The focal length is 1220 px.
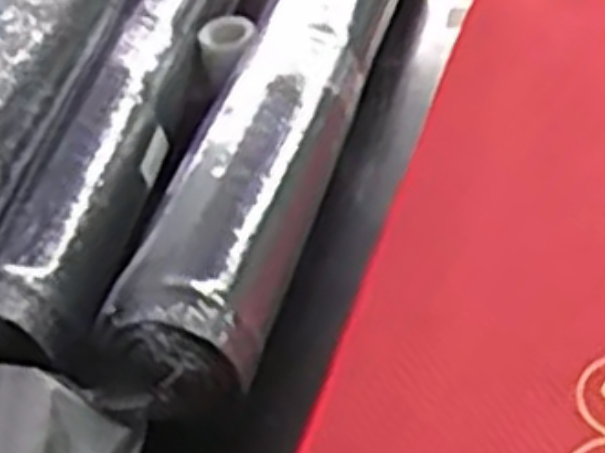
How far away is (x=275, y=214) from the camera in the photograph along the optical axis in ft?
2.71

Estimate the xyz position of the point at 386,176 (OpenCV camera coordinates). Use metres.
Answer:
(0.067, -0.040, 0.965)

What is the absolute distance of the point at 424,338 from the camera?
2.565ft

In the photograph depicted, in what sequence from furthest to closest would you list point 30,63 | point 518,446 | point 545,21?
1. point 545,21
2. point 30,63
3. point 518,446

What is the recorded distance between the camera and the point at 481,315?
788 millimetres

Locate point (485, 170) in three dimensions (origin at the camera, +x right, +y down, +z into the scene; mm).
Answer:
(132, -40, 872)

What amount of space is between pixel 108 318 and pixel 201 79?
0.28 metres

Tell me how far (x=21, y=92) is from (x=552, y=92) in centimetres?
39.4

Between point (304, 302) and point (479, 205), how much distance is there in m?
0.14

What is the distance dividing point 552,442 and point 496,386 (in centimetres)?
5.1

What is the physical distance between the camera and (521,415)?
2.426ft

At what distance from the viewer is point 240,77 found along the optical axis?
0.87 metres

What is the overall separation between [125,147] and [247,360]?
205 mm

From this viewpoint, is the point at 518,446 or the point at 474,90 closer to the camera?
the point at 518,446

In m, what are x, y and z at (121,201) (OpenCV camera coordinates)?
(-0.126, -0.018, 0.864)

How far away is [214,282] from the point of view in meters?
0.76

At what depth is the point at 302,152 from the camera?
0.86m

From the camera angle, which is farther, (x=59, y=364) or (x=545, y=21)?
(x=545, y=21)

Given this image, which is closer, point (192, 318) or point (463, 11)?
point (192, 318)

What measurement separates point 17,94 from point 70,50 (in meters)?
0.08

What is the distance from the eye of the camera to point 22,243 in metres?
0.79

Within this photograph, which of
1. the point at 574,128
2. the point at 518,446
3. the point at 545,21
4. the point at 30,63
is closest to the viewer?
the point at 518,446

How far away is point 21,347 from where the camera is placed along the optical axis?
2.491 feet
